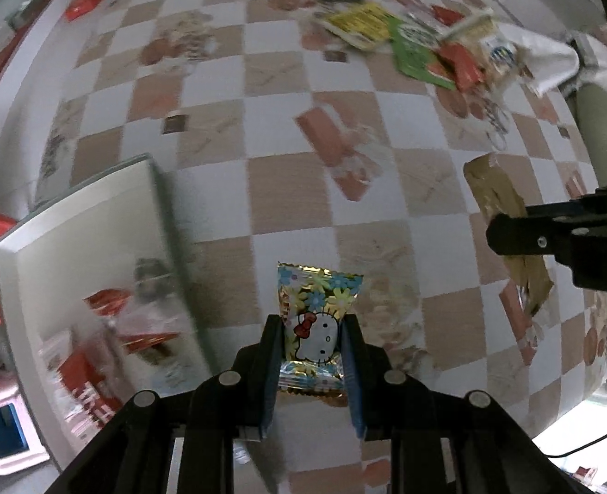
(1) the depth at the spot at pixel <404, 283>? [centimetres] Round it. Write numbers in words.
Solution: Twenty-one centimetres
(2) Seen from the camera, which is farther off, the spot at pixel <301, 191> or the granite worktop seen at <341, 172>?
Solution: Not in frame
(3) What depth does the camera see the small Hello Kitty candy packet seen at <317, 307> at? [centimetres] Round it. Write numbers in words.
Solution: Twelve centimetres
